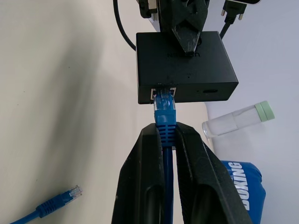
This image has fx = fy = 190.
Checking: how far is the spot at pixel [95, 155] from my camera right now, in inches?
about 8.9 inches
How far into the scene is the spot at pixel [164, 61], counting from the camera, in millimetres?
about 112 millimetres
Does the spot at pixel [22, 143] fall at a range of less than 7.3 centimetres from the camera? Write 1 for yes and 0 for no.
0
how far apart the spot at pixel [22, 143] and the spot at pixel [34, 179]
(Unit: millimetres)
about 33 millimetres
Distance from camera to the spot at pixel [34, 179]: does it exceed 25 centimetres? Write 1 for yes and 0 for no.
0
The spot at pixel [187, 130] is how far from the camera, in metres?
about 0.085 metres
